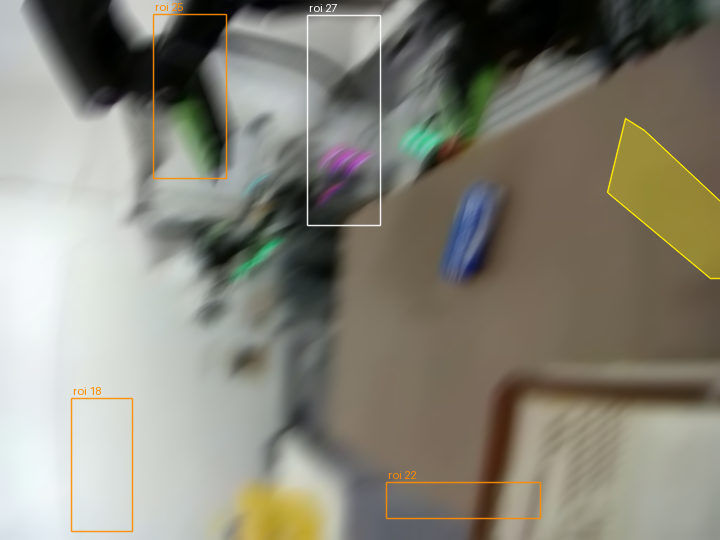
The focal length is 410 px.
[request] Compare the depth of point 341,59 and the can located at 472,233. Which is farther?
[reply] point 341,59
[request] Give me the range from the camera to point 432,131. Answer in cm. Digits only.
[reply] 94
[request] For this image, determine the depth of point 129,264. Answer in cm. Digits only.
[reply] 344
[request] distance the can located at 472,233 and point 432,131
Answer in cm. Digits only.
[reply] 48
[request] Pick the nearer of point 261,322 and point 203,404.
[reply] point 261,322
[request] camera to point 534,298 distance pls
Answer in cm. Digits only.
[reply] 48
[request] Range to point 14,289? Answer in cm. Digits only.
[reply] 276
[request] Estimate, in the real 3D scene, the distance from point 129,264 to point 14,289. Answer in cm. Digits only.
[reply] 121
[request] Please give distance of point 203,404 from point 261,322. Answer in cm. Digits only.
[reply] 169
